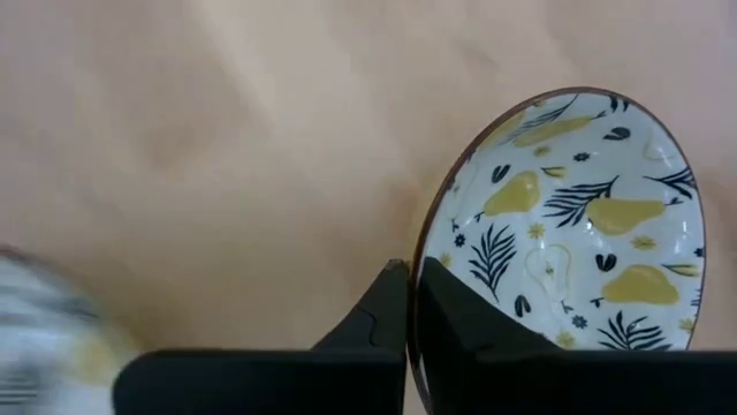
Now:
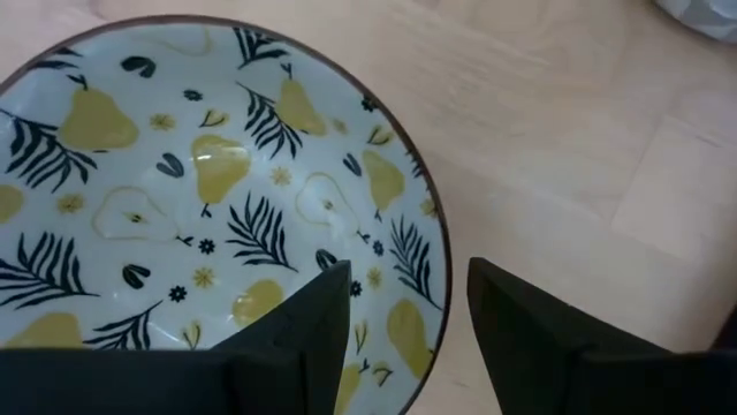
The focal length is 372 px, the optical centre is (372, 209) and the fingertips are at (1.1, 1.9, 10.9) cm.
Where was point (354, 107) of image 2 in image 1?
[686, 246]
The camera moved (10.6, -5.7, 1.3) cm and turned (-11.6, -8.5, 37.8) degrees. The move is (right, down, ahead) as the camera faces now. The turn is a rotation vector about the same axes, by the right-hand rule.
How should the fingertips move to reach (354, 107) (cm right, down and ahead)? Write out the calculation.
Match in image 1: (686, 246)
Lens distortion: small
Corrected for the turn = (686, 246) rotated by (11.6, 8.5, -37.8) degrees = (734, -91)
Disparity in x = 734 - 354 = 380 px
Pixels from centre = 734 - 372 = 362 px
Depth = (focal length × move right - pixels from centre × move ahead) / disparity = (372 × 10.6 - 362 × 1.3) / 380 = (3943.2 - 470.6) / 380 = 3472.6 / 380 = 9.1 cm
Right of the camera = (x - centre x) × depth / focal length = (354 - 372) × 9.1 / 372 = -0.4 cm
Down from the camera = (y - centre y) × depth / focal length = (107 - 209) × 9.1 / 372 = -2.5 cm
Offset = (right, down, depth) - fingertips = (-0.4, -2.5, 9.1) - (1.1, 1.9, 10.9) = (-1.5, -4.4, -1.8) cm
Between the fingers? no
